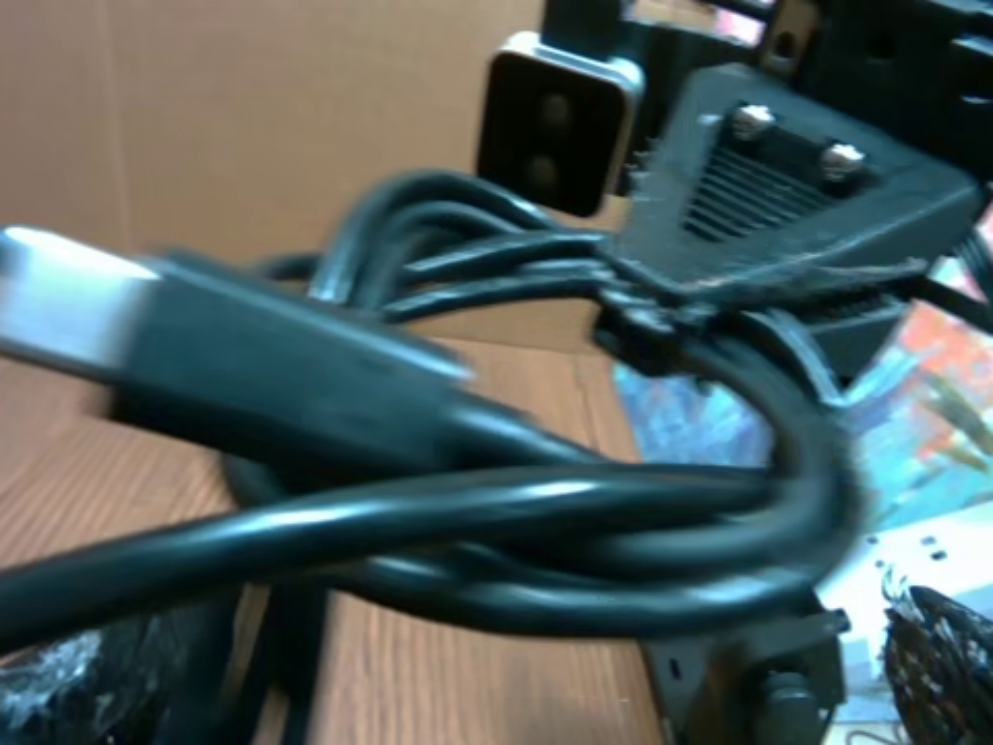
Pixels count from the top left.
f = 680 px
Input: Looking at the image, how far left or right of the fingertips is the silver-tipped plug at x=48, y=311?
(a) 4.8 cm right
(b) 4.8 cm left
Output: (b)
